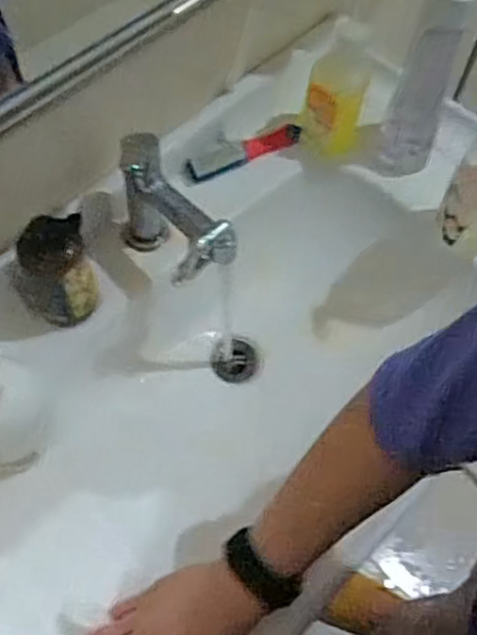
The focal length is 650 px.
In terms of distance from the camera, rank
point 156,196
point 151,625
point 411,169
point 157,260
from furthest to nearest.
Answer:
point 411,169 > point 157,260 > point 156,196 > point 151,625

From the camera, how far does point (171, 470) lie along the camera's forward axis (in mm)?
712

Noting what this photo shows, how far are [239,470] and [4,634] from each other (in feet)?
0.982

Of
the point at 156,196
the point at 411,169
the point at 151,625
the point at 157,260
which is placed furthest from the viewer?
the point at 411,169

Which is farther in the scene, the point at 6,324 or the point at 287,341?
the point at 287,341

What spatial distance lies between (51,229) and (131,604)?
33.5cm

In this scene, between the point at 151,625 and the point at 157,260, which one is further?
the point at 157,260

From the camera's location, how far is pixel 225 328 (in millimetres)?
822

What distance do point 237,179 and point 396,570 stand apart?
1.522 feet

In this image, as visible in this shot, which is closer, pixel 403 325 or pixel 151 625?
pixel 151 625

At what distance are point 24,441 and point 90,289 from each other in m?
0.168

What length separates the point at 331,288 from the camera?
2.724 ft

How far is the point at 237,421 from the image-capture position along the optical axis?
0.788 m

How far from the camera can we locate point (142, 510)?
66.0 cm

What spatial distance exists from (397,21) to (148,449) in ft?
2.274

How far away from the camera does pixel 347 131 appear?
82.9 cm

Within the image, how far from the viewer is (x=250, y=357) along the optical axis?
2.705ft

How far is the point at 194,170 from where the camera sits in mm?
791

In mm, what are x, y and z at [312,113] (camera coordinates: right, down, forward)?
(87, -245, 793)

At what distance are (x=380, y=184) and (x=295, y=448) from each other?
0.332m

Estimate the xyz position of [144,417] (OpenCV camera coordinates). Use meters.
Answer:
(-0.107, 0.113, 0.735)

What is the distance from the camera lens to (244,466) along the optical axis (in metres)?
0.753

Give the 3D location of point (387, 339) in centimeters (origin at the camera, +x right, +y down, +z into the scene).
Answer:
(17.9, 2.6, 82.5)
